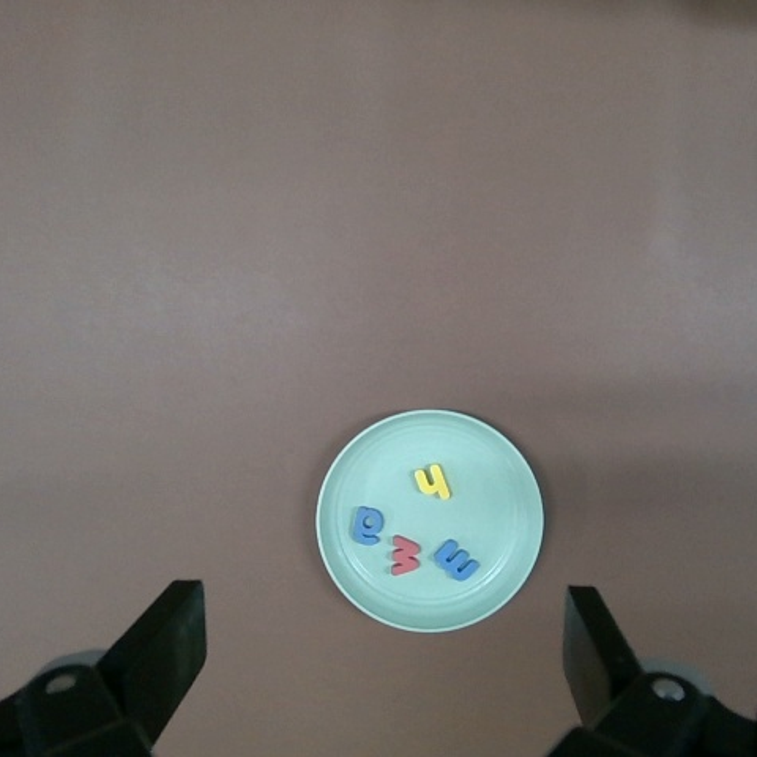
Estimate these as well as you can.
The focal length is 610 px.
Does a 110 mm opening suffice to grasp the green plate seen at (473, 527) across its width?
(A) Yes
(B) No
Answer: (B) No
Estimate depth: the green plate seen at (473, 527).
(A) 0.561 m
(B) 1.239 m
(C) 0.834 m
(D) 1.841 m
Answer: (A) 0.561 m
